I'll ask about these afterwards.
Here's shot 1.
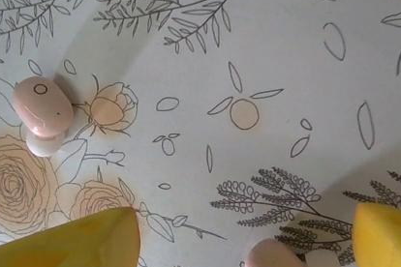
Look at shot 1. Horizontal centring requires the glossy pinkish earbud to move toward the right.
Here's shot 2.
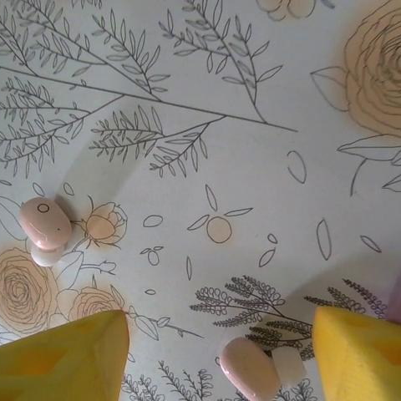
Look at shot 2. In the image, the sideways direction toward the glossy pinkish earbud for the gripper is left.
